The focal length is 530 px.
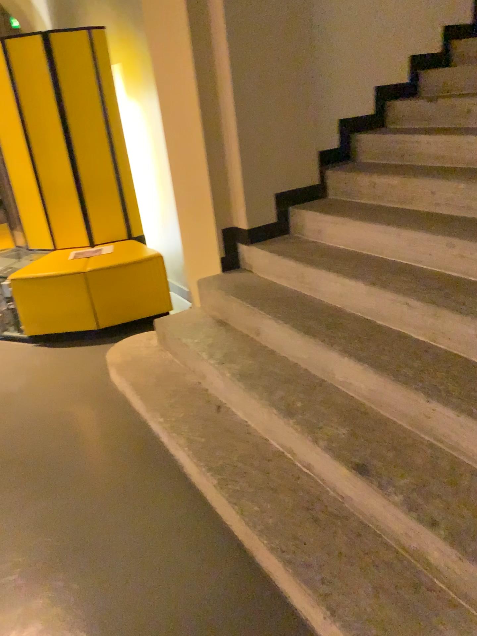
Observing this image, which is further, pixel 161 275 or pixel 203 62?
pixel 161 275

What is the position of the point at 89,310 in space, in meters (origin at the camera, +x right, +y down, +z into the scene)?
(-0.99, 0.00, 3.54)

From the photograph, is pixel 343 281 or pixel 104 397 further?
pixel 104 397

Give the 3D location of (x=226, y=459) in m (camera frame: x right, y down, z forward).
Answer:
(-0.04, 0.56, 2.00)

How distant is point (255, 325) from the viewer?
2.54 m

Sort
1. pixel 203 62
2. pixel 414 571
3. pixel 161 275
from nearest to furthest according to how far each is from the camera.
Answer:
1. pixel 414 571
2. pixel 203 62
3. pixel 161 275

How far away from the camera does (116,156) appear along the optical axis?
383 cm

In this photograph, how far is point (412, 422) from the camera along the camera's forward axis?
1746mm

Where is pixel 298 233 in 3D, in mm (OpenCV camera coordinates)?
(349, -445, 3033)

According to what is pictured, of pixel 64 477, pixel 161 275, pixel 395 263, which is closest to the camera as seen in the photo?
pixel 64 477

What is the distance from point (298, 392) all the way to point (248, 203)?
1292 mm

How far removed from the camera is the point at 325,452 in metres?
1.74

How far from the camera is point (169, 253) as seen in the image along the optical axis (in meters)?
3.91

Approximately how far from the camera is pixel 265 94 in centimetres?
285

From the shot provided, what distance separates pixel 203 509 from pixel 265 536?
39 centimetres

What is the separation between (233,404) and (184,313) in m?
0.88

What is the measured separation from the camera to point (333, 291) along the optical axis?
2.44 m

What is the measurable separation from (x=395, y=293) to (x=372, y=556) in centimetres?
101

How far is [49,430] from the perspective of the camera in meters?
2.58

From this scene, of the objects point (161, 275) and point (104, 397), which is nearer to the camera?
point (104, 397)

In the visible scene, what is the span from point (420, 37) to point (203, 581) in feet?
11.3

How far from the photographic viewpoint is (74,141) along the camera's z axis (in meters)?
3.71

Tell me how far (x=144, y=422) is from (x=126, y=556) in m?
0.78
